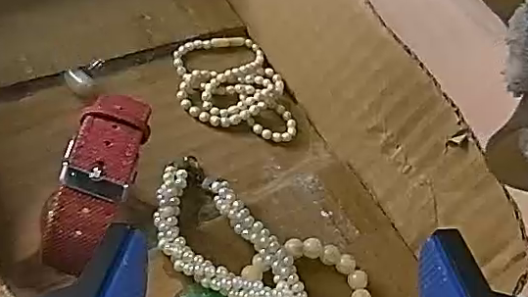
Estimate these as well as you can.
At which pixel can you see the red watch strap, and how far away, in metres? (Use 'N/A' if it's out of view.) [97, 173], 0.163 metres
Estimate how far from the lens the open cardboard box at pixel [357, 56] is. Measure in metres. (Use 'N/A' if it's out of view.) 0.261 metres
